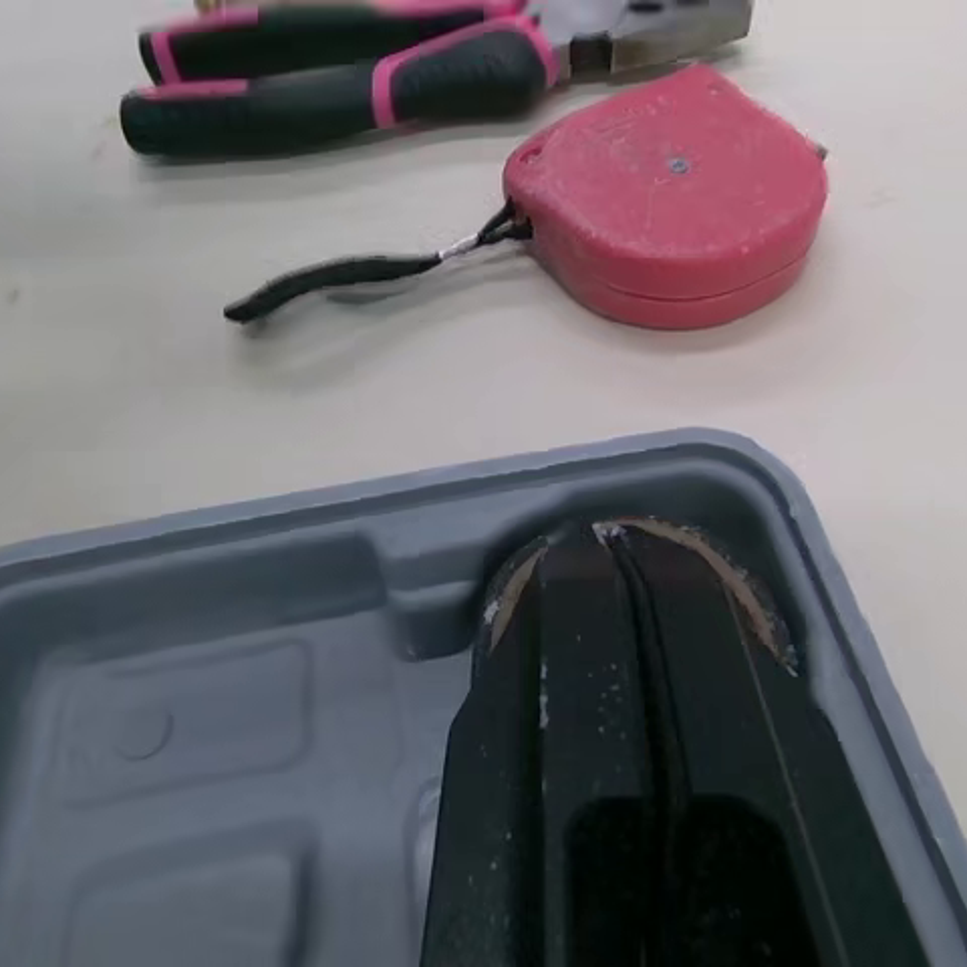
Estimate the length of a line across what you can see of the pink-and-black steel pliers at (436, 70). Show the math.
Physical size ≈ 13.4 cm
Endpoints: (147, 88), (692, 55)
Apparent size = √((692 − 147)² + (88 − 55)²) = 546 px
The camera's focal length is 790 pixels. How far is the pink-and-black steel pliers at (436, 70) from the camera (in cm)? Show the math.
Depth = focal length × physical size / apparent size = 790 × 13.4 / 546 = 19.4 cm
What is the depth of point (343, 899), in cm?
9.6
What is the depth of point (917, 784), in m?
0.09
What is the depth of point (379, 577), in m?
0.11
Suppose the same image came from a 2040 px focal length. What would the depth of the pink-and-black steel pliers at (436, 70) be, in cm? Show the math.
Depth = focal length × physical size / apparent size = 2040 × 13.4 / 546 = 50.1 cm
